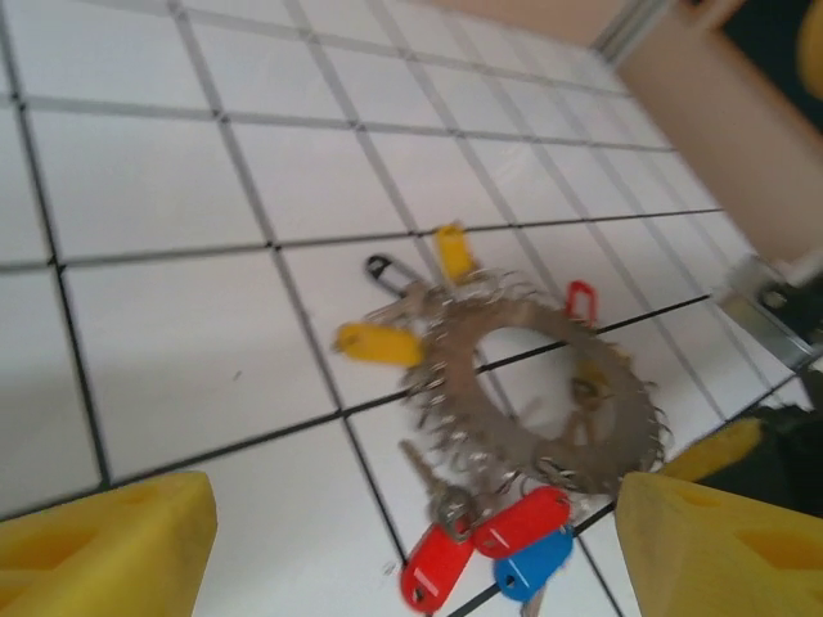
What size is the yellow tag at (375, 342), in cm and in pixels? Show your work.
True size ≈ 4.7 cm
Edges: (337, 337), (421, 350)
Size in the image = sqrt((421 - 337)^2 + (350 - 337)^2) = 85 px
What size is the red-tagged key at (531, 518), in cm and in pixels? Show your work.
True size ≈ 4.8 cm
Edges: (479, 552), (566, 496)
Size in the image = sqrt((566 - 479)^2 + (552 - 496)^2) = 103 px
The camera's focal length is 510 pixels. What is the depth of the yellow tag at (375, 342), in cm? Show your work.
Depth = focal length * true size / size in the image = 510 * 4.7 / 85 = 28.2 cm
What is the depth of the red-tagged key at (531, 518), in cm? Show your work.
Depth = focal length * true size / size in the image = 510 * 4.8 / 103 = 23.8 cm
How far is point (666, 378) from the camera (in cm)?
38.4
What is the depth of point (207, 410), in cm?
21.5
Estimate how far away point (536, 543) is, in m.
0.243
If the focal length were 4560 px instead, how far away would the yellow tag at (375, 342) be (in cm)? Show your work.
Depth = focal length * true size / size in the image = 4560 * 4.7 / 85 = 252.1 cm
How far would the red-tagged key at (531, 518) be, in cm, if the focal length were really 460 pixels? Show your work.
Depth = focal length * true size / size in the image = 460 * 4.8 / 103 = 21.4 cm
